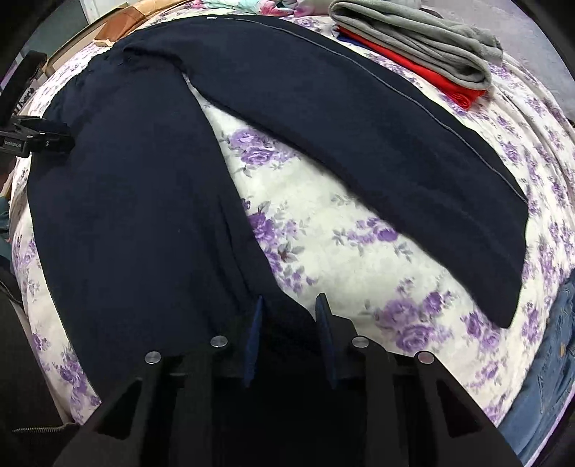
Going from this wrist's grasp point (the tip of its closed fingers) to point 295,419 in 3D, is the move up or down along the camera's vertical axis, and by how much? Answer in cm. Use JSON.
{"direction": "down", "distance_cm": 7.8}

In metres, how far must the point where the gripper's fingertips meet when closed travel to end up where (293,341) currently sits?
0.025

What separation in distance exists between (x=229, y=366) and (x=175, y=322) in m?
0.093

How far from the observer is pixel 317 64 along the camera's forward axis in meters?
0.181

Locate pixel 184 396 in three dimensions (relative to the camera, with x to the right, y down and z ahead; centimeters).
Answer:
(-3.1, 4.5, 4.9)

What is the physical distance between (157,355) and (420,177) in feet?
0.663

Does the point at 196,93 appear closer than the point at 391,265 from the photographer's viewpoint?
No

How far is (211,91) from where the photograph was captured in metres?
0.184

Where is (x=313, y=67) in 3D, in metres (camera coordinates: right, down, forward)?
(0.027, -0.192, 0.181)

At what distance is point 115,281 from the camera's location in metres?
0.139

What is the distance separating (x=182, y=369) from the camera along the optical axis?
0.061 meters

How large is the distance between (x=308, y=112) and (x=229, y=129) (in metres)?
0.073

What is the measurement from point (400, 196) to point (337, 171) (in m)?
0.053

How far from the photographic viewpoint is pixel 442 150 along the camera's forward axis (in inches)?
5.65

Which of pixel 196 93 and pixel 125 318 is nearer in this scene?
pixel 125 318

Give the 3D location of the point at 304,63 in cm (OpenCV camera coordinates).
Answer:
(1.8, -19.9, 18.3)

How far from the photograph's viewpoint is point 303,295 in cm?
14.1

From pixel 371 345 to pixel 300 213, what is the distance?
0.103 metres

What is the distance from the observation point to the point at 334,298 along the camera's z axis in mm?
139

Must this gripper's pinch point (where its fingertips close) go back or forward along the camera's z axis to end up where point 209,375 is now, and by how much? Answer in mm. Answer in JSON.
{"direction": "back", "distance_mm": 71}

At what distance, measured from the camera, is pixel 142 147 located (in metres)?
0.174

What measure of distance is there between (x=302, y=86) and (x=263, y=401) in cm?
26.6

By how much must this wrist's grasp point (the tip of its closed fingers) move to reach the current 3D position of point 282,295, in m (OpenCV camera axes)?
(-0.005, -0.004, 0.012)

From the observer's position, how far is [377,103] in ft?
0.521
